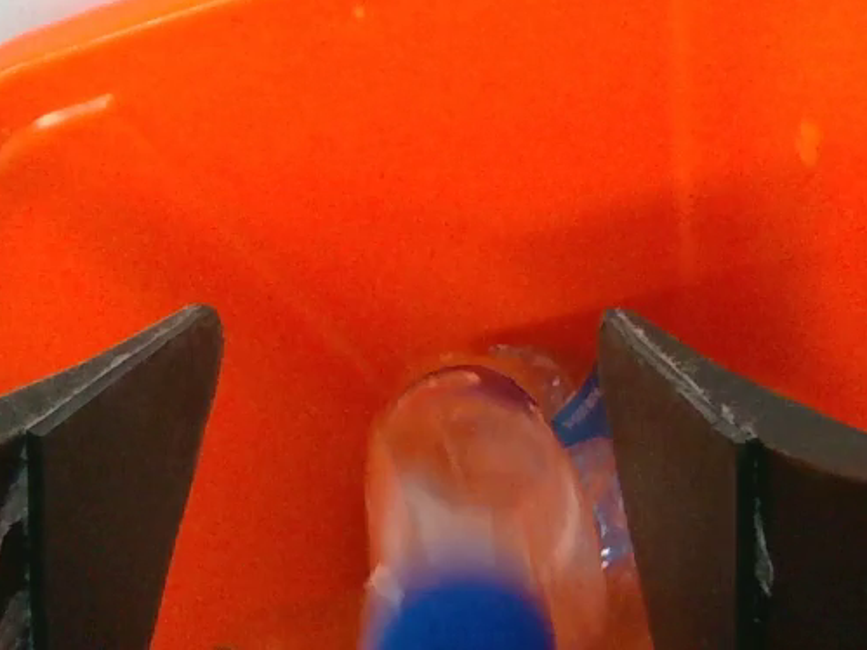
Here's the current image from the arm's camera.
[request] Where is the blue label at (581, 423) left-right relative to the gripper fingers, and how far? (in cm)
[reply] right: 6.7 centimetres
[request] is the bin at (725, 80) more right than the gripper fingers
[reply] yes
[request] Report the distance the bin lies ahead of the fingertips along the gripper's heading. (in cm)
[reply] approx. 10.1 centimetres
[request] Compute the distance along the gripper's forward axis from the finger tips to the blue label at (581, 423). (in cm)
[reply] approx. 6.6 centimetres
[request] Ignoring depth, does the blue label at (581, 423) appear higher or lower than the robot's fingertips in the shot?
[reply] lower
